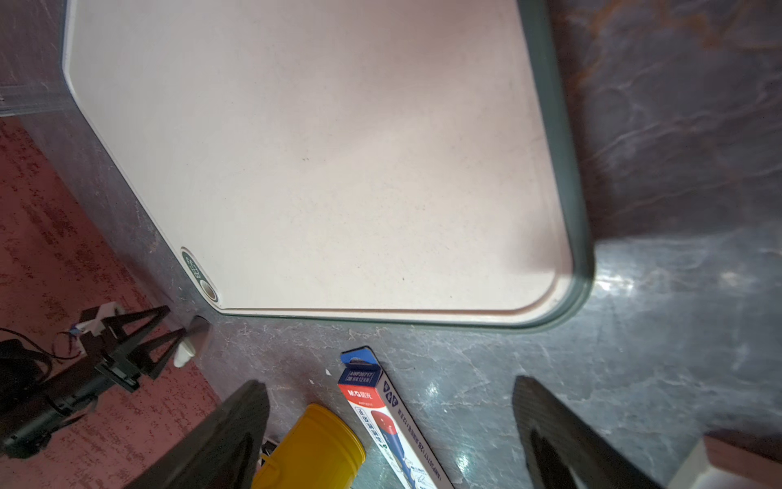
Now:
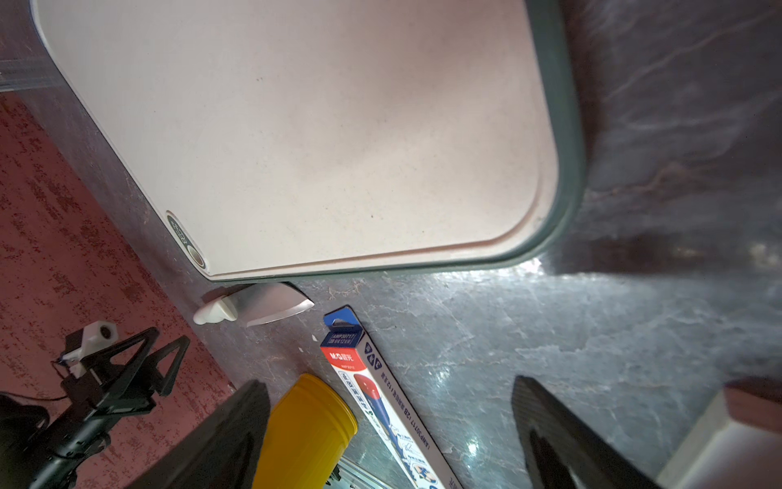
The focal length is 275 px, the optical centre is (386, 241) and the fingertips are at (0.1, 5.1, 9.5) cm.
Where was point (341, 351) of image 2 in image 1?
[359, 389]
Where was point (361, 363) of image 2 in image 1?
[380, 401]
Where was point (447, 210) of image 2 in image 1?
[474, 283]
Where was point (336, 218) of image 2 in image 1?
[367, 276]
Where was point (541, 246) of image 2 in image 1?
[557, 320]
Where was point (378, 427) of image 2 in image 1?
[391, 460]
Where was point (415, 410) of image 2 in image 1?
[428, 443]
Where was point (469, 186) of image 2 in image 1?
[495, 268]
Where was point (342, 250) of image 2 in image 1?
[369, 302]
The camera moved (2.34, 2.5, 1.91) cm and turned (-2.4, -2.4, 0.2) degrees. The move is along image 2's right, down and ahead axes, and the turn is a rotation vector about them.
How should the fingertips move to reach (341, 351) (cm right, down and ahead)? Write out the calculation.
In image 1: (359, 389)
Lens distortion: small
With the camera's turn undone = (359, 389) rotated by (2.4, 2.4, -0.2) degrees = (372, 374)
Parallax in x = 372 - 341 = 31 px
Pixels from centre = 372 - 386 = -14 px
Depth = (focal length * move right - pixels from centre * move ahead) / parallax = (275 * 2.34 - (-14) * 1.91) / 31 = (643.5 - (-26.74)) / 31 = 670.24 / 31 = 21.6 cm
Right of the camera ≈ -3.6 cm
Down from the camera ≈ 8.1 cm
From the fingertips = (right, down, depth) - fingertips = (-3.6, 8.1, 21.6) - (0.1, 5.1, 9.5) = (-3.7, 3.0, 12.1) cm
Between the fingers? no
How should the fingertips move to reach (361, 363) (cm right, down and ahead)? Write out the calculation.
In image 1: (380, 401)
Lens distortion: small
With the camera's turn undone = (380, 401) rotated by (2.4, 2.4, -0.2) degrees = (392, 386)
Parallax in x = 392 - 361 = 31 px
Pixels from centre = 392 - 386 = 6 px
Depth = (focal length * move right - pixels from centre * move ahead) / parallax = (275 * 2.34 - 6 * 1.91) / 31 = (643.5 - 11.46) / 31 = 632.04 / 31 = 20.4 cm
Right of the camera ≈ -1.8 cm
Down from the camera ≈ 8.5 cm
From the fingertips = (right, down, depth) - fingertips = (-1.8, 8.5, 20.4) - (0.1, 5.1, 9.5) = (-1.9, 3.4, 10.9) cm
Between the fingers? no
